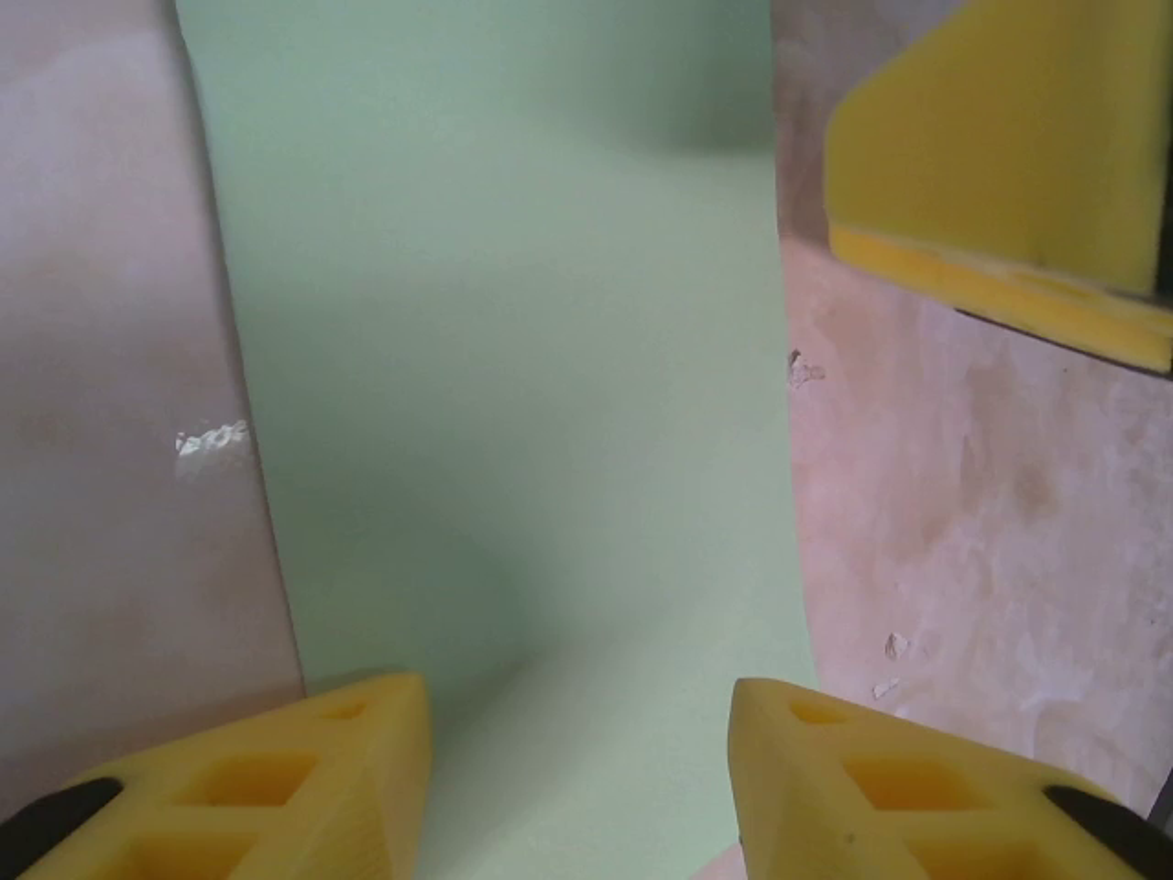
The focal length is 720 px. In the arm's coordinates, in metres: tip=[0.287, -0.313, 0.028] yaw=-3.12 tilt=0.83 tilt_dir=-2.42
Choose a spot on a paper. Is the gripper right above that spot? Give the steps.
Paper: pixel (515, 367)
Where the gripper would land: (510, 682)
Gap right in the picture ≈ 0.000 m
Gap up in the picture ≈ 0.047 m
Picture right, in the arm's axes = (cos(yaw), sin(yaw)) = (cos(-3.12), sin(-3.12)) = (-1.000, -0.022)
Picture up, in the arm's axes = (-sin(yaw), cos(yaw)) = (0.022, -1.000)
Move = gap right × picture right + gap up × picture up = 0.000 × (-1.000, -0.022) + 0.047 × (0.022, -1.000) = (0.001, -0.047) m
New position = tip + move = (0.287, -0.313) + (0.001, -0.047) = (0.288, -0.360) m
Length of the move = √(0.001² + (-0.047)²) = 0.047 m
Lined up (within 0.02 m)? 0.047 ≥ 0.02, so no
